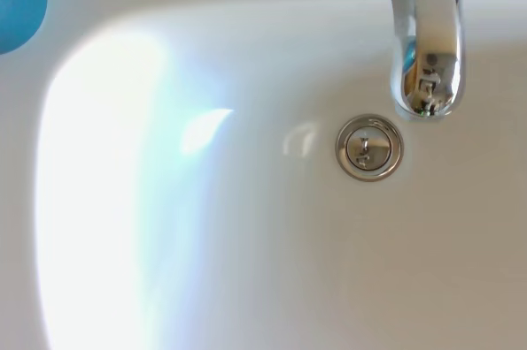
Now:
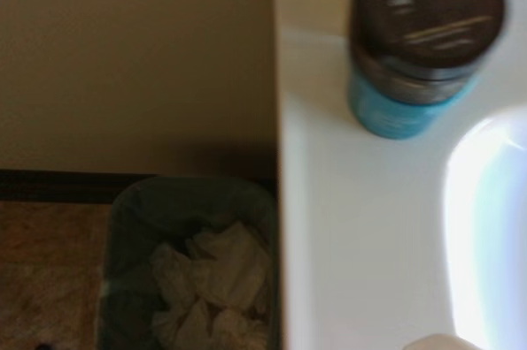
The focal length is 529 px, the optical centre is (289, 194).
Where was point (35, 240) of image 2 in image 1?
out of view
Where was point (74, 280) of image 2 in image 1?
out of view
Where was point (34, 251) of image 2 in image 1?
out of view
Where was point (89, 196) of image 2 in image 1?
out of view
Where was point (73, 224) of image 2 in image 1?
out of view
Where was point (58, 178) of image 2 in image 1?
out of view
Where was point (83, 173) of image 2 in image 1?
out of view
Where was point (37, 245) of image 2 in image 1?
out of view
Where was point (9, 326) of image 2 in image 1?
out of view
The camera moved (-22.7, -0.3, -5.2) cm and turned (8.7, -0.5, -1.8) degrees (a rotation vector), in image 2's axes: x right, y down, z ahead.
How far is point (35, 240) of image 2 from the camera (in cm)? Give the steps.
Match in image 1: out of view, so can't triangulate
Depth ~ 122.6 cm
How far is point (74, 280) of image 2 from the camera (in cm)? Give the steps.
Match in image 1: out of view, so can't triangulate
Depth ~ 120.6 cm
